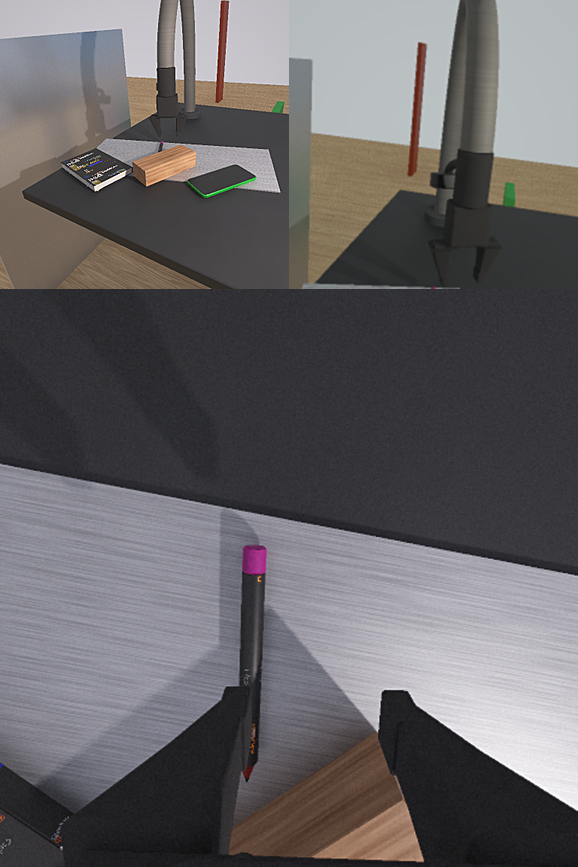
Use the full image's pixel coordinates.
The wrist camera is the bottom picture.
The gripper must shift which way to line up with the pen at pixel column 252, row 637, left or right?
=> Left
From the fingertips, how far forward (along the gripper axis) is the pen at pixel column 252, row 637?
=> Approximately 43 millimetres
